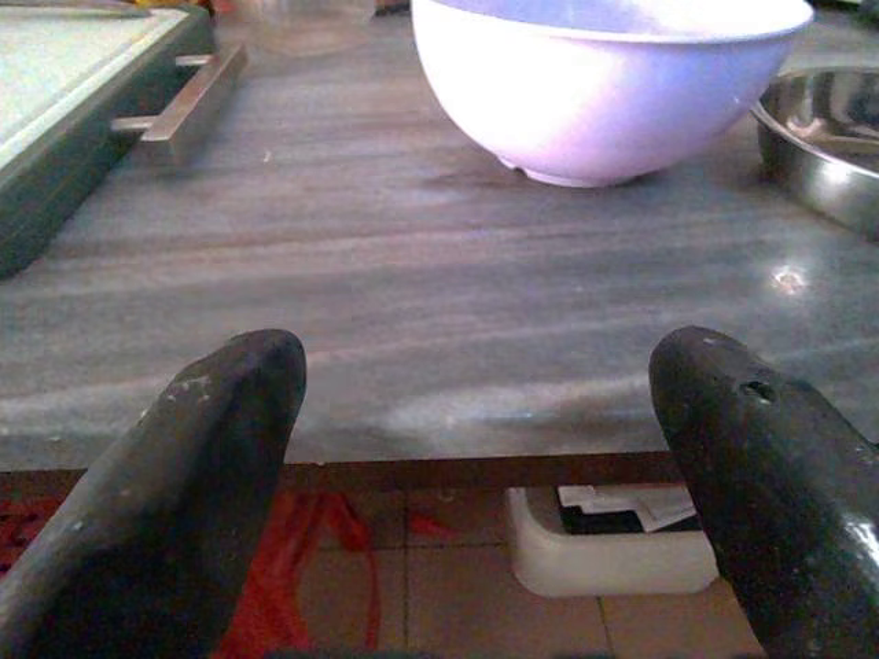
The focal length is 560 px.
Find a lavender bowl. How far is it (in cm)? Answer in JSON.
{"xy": [603, 81], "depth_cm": 15.7}
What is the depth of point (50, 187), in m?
0.185
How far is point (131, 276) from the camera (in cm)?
17.0
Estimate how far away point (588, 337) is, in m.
0.152
